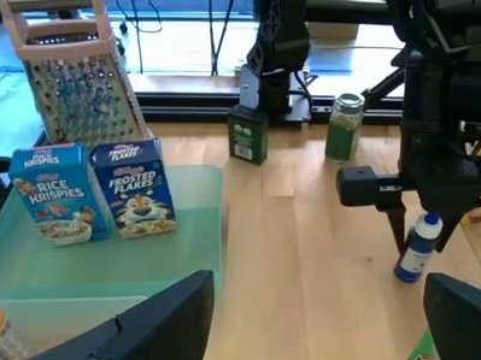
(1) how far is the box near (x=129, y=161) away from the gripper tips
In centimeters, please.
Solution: about 37.5 cm
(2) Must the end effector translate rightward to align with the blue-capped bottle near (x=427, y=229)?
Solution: yes
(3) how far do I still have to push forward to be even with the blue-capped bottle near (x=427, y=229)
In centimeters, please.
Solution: about 29.8 cm
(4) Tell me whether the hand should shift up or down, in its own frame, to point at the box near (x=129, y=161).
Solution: down
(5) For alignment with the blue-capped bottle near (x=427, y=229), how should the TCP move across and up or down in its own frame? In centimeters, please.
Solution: 14.6 cm to the right / 9.8 cm down
